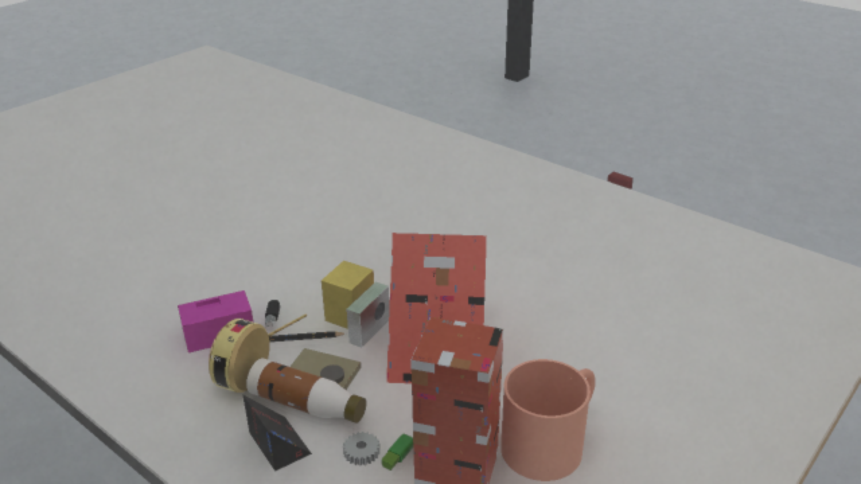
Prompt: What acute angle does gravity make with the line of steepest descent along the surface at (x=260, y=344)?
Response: 0°

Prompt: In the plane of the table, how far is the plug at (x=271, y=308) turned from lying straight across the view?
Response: 89°

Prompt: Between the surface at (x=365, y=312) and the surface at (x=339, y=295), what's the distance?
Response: 2 inches

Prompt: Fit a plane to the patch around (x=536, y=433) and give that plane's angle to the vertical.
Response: 0°

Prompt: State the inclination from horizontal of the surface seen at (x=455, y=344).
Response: 0°

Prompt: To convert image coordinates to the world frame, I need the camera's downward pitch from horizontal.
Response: 33°

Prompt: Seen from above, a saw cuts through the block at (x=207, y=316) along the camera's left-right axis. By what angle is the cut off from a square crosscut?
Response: 68°

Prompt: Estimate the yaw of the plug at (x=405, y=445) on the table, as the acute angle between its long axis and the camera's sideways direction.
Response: 59°

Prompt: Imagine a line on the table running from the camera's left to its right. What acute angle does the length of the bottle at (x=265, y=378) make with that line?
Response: 25°

